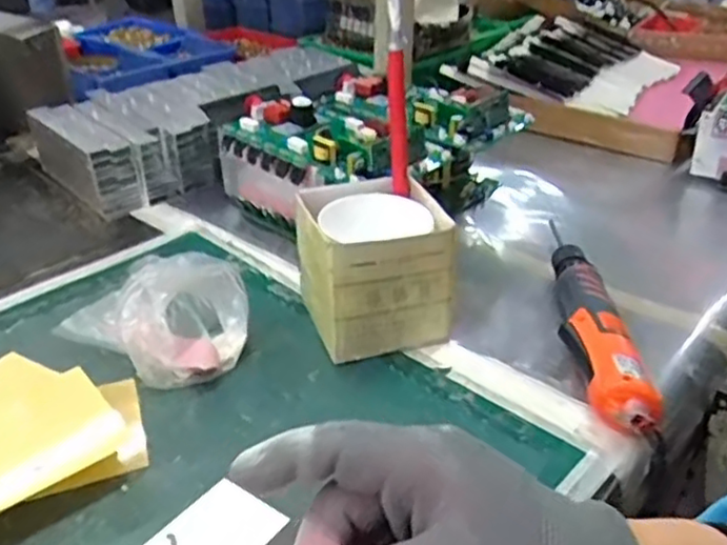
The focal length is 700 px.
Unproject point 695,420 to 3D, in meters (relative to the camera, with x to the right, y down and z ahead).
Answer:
(0.276, 0.123, 0.578)

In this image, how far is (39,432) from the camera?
0.470m

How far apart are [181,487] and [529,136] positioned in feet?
2.380

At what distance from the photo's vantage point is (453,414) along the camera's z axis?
520mm

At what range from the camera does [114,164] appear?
76.1 centimetres

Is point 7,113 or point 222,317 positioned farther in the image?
point 7,113

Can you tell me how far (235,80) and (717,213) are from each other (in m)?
0.646

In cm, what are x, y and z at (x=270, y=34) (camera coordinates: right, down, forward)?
(-16.0, -41.2, 120.4)

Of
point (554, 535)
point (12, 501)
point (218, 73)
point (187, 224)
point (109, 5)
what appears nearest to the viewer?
point (554, 535)

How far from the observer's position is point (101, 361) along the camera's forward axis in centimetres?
58.2

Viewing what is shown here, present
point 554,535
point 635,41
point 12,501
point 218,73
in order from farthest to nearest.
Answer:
point 635,41
point 218,73
point 12,501
point 554,535

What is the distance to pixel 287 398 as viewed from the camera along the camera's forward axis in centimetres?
53.4

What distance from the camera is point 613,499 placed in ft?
1.534

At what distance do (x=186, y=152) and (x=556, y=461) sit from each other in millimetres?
545

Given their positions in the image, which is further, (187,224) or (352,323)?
(187,224)

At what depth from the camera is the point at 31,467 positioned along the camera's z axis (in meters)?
0.451

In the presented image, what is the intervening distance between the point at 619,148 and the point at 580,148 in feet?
0.168

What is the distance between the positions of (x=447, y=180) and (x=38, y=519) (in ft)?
1.747

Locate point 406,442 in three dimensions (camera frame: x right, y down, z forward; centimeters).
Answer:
(1.6, 6.4, 26.5)

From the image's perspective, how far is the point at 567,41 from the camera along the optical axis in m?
1.145

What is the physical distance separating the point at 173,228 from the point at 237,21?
661mm

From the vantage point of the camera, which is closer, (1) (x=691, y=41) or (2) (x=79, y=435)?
(2) (x=79, y=435)

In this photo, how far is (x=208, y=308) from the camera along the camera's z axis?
595 mm
